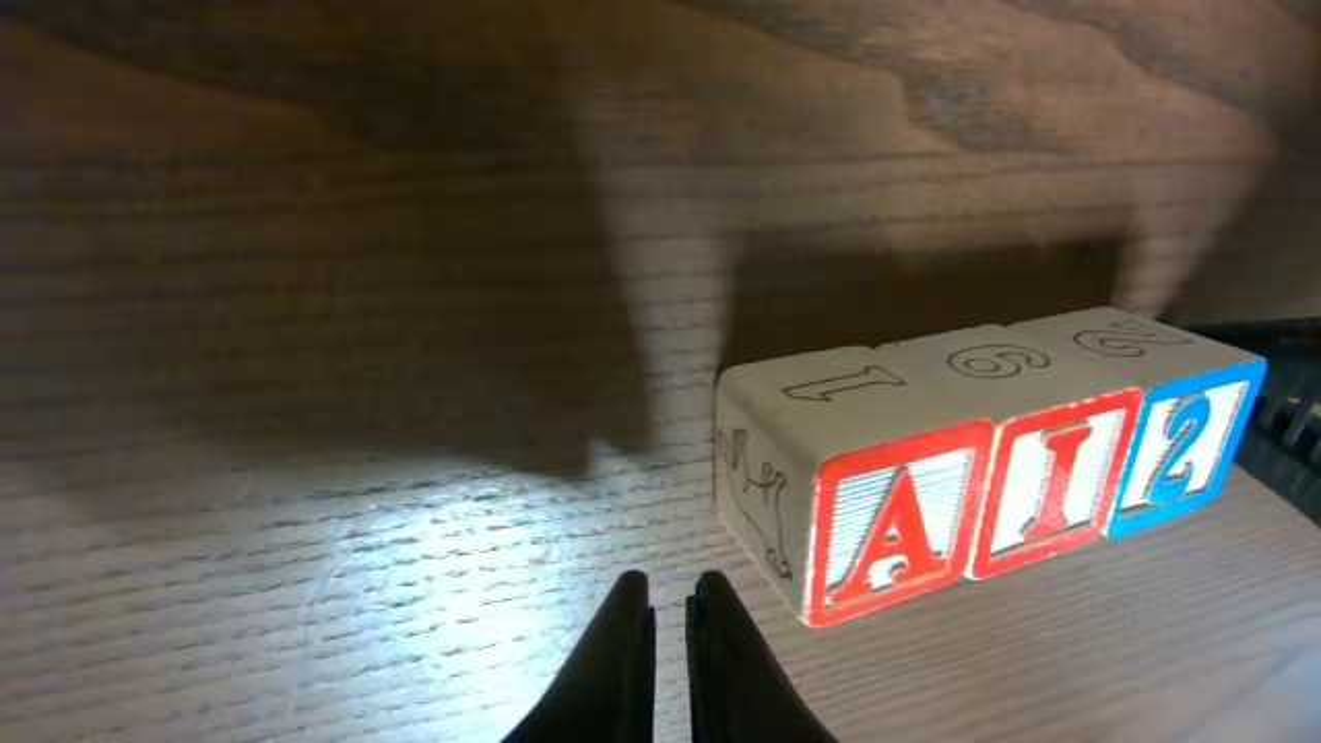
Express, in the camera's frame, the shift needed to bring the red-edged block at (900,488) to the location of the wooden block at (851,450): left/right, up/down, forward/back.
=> 0.8cm to the left, then 0.6cm up, then 0.5cm back
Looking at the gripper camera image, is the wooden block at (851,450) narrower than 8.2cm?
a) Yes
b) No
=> a) Yes
